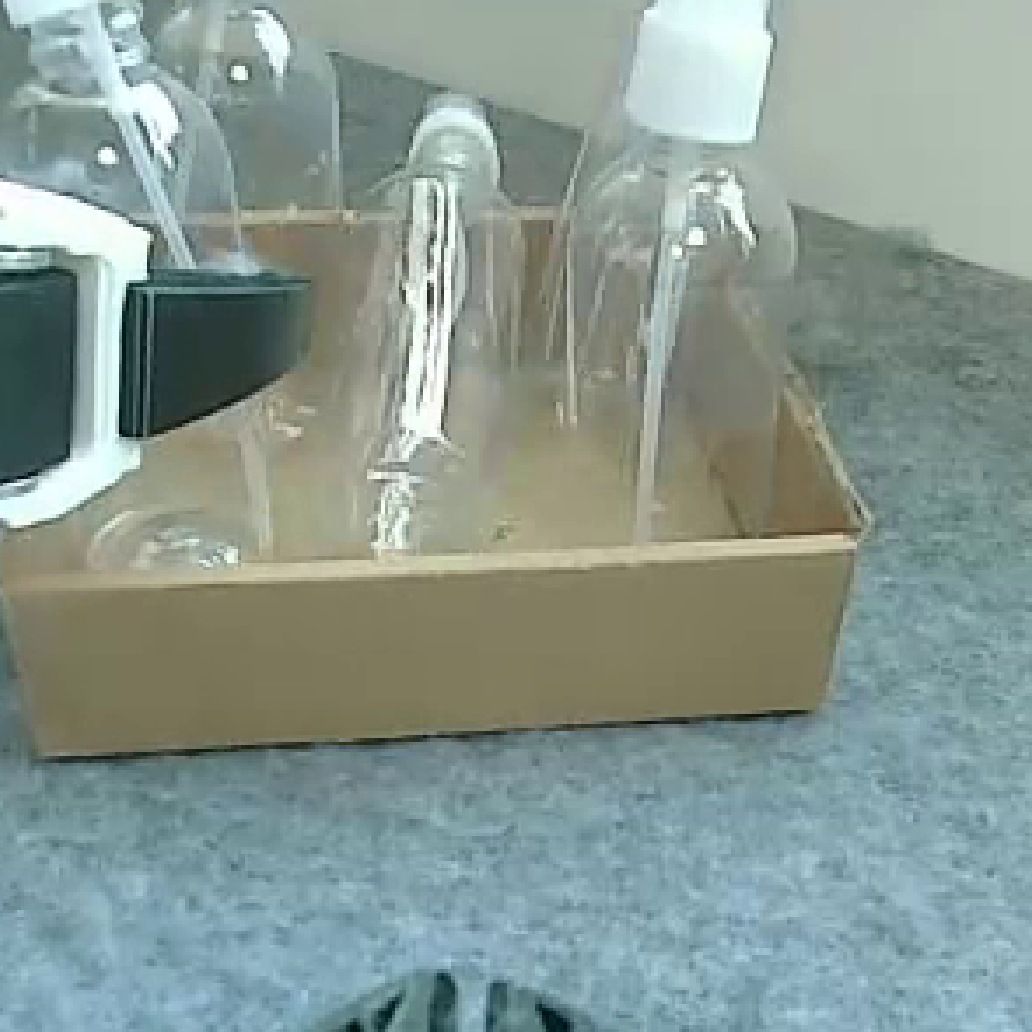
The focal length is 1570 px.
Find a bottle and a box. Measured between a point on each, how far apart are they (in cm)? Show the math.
Bottle: pixel (680, 239), depth ≈ 27.5 cm
Box: pixel (540, 631), depth ≈ 28.5 cm
Difference in the image plane ≈ 7.2 cm
Depth difference = 28.5 - 27.5 = 1.0 cm
Distance = sqrt(difference in the image plane^2 + depth difference^2) = sqrt(7.2^2 + 1.0^2) = 7.3 cm
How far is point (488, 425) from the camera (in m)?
0.35
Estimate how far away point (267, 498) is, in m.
0.36
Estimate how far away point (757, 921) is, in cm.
27.1
